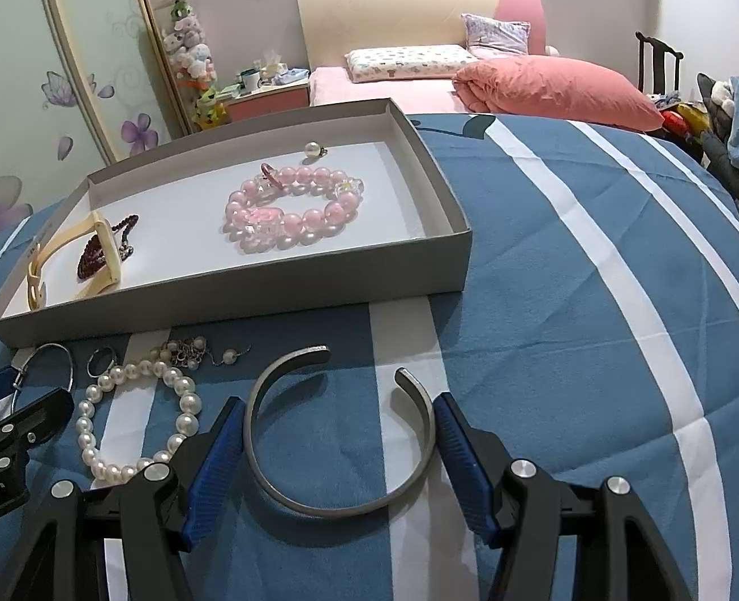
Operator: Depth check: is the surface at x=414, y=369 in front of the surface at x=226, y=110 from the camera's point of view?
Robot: yes
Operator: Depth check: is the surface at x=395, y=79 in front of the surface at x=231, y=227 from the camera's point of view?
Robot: no
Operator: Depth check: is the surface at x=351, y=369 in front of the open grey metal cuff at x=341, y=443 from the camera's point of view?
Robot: no
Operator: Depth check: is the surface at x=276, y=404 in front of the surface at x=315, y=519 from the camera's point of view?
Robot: no
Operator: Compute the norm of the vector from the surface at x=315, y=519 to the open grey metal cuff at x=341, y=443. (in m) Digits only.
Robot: 0.030
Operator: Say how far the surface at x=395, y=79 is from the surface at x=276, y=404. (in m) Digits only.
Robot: 1.700
